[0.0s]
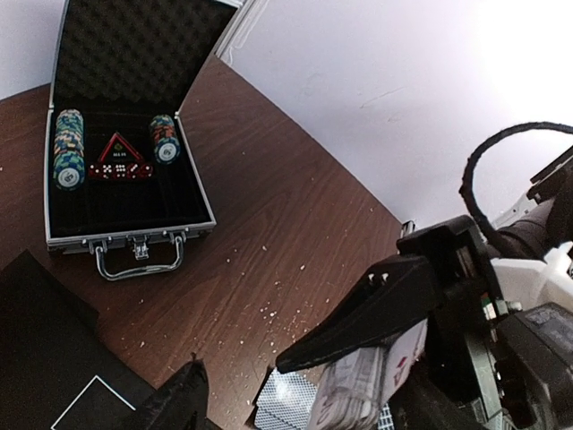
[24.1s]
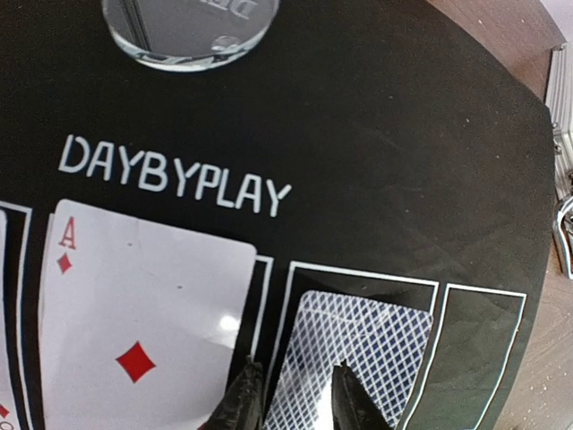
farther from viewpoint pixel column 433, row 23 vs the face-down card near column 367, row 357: Pixel column 433, row 23
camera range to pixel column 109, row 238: 0.074 m
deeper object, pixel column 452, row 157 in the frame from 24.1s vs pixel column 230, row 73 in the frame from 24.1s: Pixel column 452, row 157 in the frame from 24.1s
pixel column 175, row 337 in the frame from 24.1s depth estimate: 0.081 m
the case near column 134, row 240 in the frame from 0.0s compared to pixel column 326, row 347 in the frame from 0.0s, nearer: Pixel column 326, row 347 in the frame from 0.0s
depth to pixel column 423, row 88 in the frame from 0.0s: 0.614 m
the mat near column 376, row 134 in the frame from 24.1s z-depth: 0.107 m
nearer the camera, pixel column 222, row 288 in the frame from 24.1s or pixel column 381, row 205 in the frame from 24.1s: Pixel column 222, row 288 in the frame from 24.1s
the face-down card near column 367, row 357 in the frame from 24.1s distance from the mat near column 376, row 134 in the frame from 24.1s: 0.080 m
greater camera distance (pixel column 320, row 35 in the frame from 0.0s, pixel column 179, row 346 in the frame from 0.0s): Pixel column 320, row 35 in the frame from 0.0s
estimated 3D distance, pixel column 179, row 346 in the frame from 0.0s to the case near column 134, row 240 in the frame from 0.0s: 0.123 m
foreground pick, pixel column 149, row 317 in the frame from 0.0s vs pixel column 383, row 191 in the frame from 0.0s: Pixel column 149, row 317 in the frame from 0.0s
